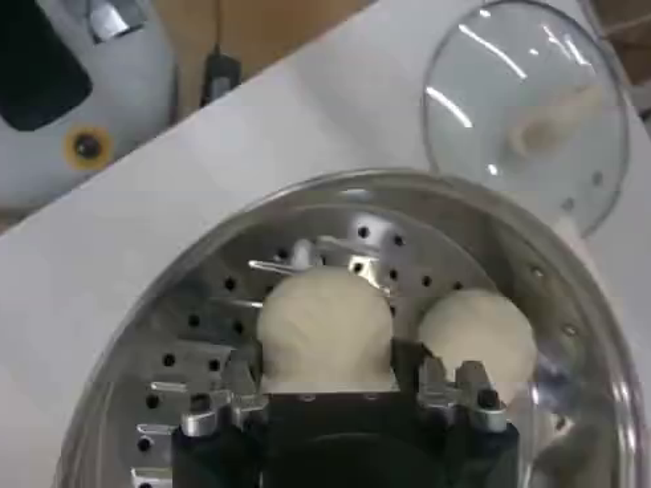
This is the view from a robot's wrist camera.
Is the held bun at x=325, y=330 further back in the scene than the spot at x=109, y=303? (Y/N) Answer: N
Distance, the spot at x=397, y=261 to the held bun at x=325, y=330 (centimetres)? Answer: Estimated: 9.8 centimetres.
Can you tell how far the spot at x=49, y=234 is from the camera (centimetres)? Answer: 34.5 centimetres or so.
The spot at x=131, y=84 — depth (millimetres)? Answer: Its depth is about 842 millimetres.
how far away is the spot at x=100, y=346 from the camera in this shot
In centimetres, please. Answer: 35.1 centimetres.
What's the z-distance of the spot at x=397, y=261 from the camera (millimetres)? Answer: Its depth is about 272 millimetres.
